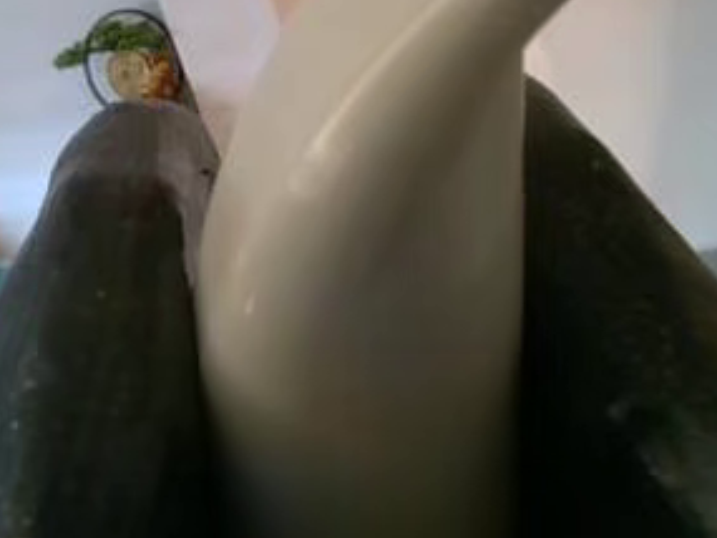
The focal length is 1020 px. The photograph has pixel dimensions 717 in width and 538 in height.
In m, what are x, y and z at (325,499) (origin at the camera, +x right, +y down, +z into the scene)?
(-0.002, 0.013, 0.063)

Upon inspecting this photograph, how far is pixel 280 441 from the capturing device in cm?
6.2

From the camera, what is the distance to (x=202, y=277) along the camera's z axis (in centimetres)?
6.4

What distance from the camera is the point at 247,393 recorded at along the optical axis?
6.1cm

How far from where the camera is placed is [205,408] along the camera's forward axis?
0.211 feet

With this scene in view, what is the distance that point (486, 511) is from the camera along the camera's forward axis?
66 millimetres

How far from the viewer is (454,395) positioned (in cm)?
6.2

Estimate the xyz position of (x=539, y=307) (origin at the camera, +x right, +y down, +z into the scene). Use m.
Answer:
(0.011, 0.002, 0.067)

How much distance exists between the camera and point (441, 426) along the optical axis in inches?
2.44

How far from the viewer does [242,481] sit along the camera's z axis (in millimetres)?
63

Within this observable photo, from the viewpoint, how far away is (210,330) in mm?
63

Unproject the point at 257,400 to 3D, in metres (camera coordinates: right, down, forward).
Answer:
(-0.006, 0.008, 0.061)
